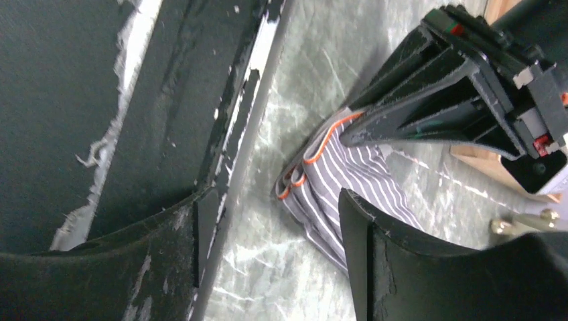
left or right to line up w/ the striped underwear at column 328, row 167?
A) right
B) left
A) right
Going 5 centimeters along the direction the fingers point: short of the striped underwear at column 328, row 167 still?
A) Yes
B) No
B) No
